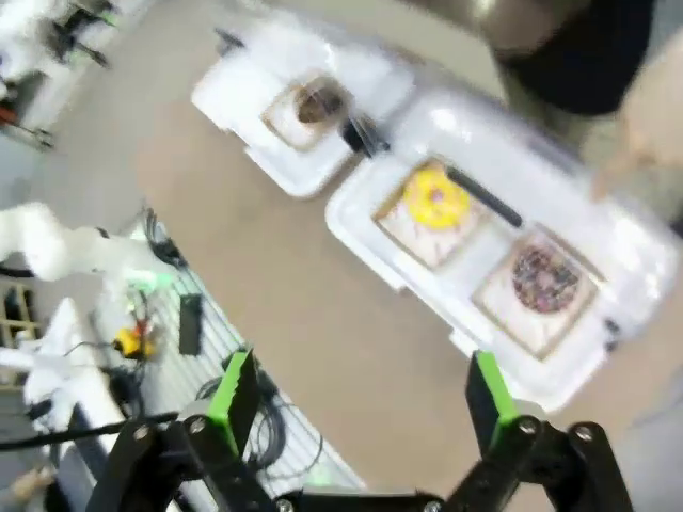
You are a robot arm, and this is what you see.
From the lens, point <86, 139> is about 265.7 centimeters away.
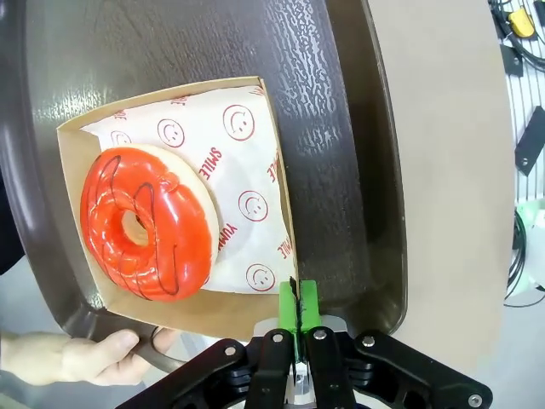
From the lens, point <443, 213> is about 42.8 centimeters away.
